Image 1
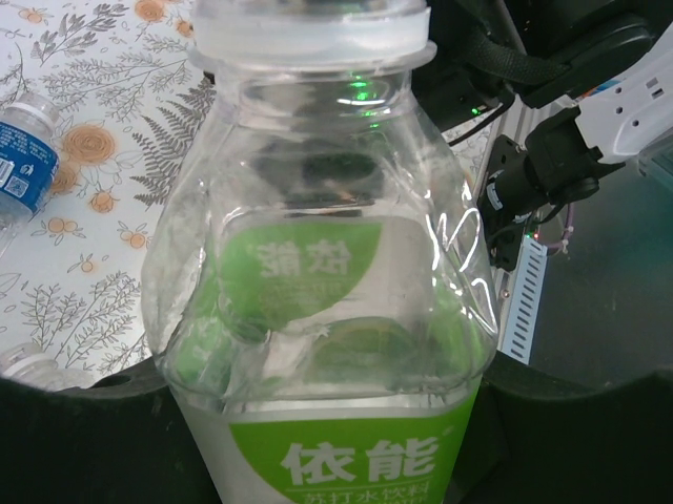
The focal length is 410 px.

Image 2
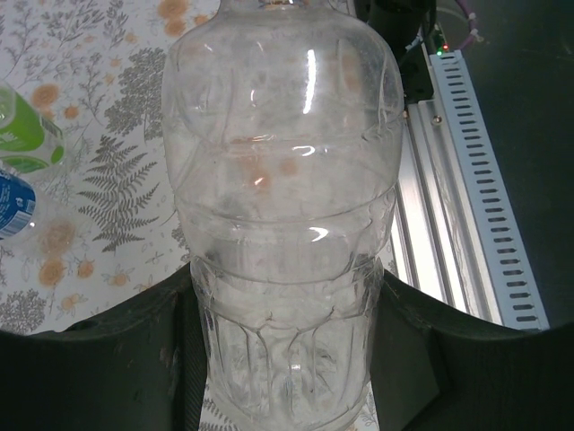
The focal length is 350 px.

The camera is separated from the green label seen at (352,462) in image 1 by 47mm.
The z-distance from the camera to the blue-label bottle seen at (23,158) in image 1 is 285mm.
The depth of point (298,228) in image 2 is 80mm.
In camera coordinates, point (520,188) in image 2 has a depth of 372mm.
